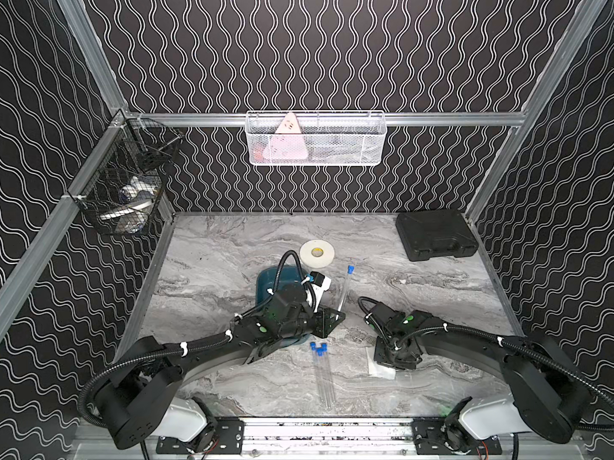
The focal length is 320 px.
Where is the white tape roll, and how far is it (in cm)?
(317, 253), 110.9 cm
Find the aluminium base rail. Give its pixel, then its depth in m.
(260, 438), 0.768 m
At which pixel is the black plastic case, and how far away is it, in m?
(426, 234), 1.098 m
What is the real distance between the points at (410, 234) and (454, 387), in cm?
49.5
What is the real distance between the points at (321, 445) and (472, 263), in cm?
76.0
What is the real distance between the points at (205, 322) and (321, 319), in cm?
42.0
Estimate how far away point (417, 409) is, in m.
0.804
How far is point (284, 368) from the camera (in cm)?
86.8
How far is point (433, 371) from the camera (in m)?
0.860
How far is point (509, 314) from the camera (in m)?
1.025
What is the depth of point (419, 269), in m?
1.078
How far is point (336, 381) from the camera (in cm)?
84.7
